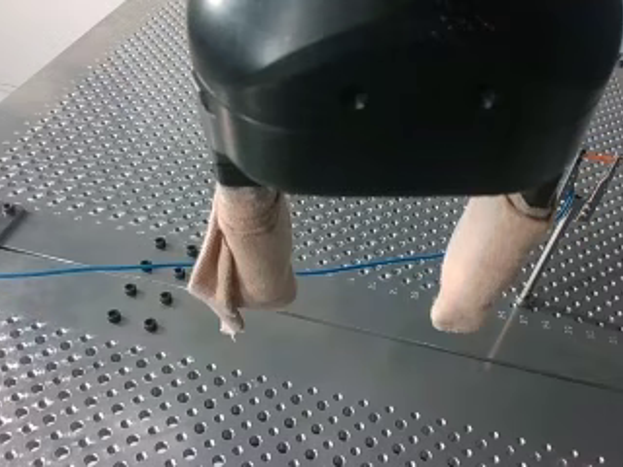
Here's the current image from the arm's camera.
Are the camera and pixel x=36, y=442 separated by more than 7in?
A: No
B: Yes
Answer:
B
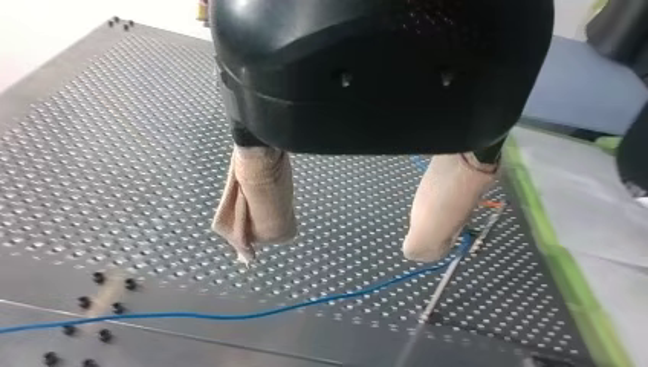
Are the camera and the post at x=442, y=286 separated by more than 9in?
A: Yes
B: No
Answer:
A
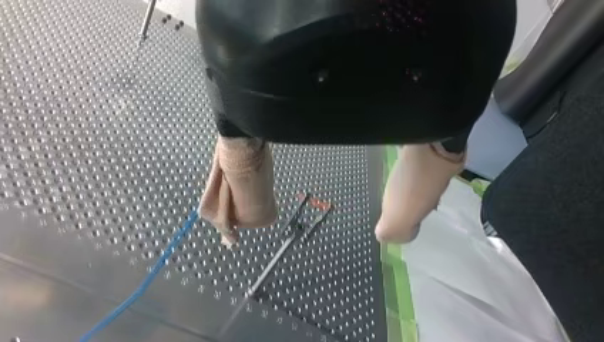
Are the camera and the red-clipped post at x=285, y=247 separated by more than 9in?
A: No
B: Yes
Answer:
B
